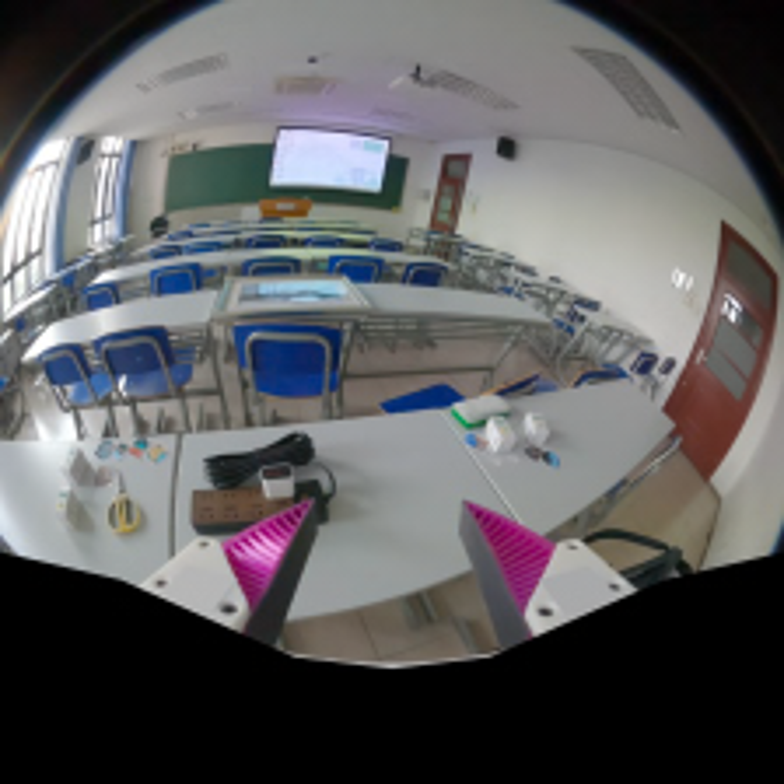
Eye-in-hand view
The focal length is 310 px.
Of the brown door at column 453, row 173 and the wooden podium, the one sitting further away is the brown door.
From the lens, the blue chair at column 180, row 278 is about 1.500 m away.
